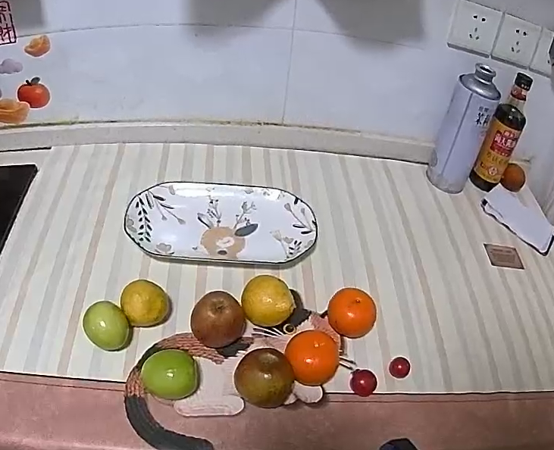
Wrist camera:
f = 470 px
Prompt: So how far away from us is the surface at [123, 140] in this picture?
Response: Roughly 0.818 meters.

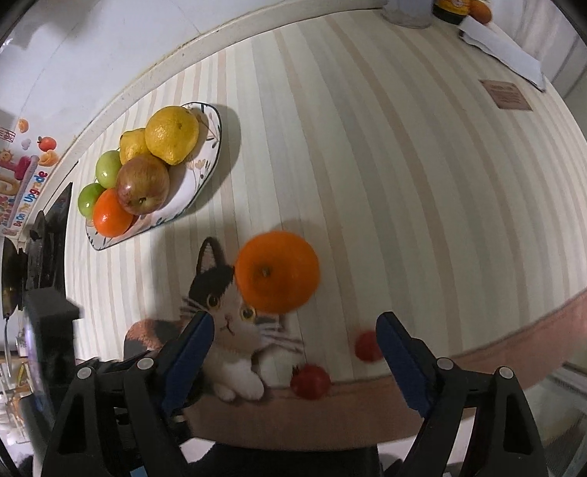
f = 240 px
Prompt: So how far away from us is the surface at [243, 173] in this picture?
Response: Roughly 0.233 meters.

